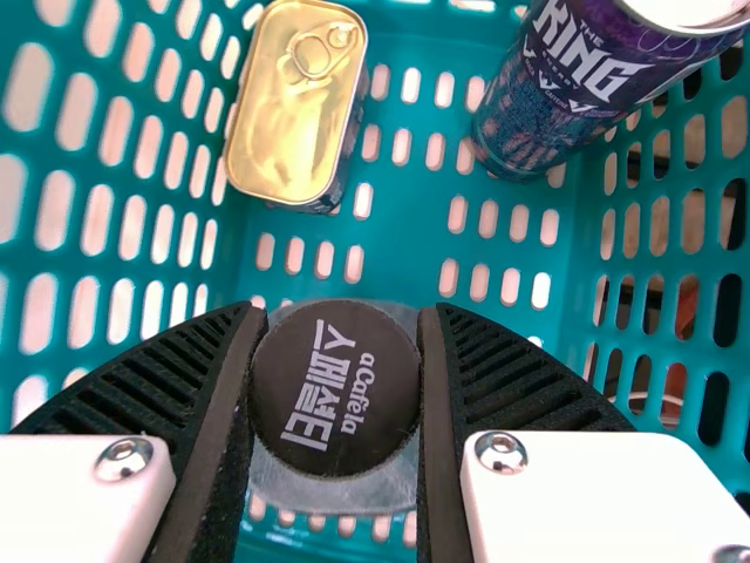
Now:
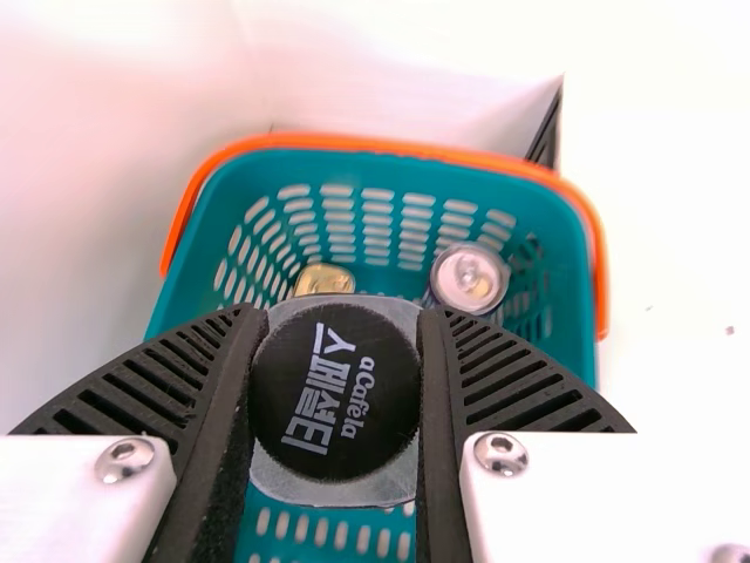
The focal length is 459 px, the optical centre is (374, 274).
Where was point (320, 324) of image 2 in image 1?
moved
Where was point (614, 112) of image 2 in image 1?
out of view
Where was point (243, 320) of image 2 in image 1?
on the gripper
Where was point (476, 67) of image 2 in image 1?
out of view
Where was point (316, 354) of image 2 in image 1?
moved
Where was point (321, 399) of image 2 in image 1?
moved
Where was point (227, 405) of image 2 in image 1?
on the gripper
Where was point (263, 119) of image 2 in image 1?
out of view
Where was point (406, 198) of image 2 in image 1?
out of view
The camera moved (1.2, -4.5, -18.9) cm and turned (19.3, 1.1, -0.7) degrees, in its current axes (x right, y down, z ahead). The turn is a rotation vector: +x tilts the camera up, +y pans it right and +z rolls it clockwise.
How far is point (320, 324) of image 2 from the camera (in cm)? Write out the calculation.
Same point in image 1: it moved, so can't triangulate
Estimated depth ≈ 10.1 cm
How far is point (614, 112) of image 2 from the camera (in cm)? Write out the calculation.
Same point in image 1: out of view, so can't triangulate
Estimated depth ≈ 39.2 cm
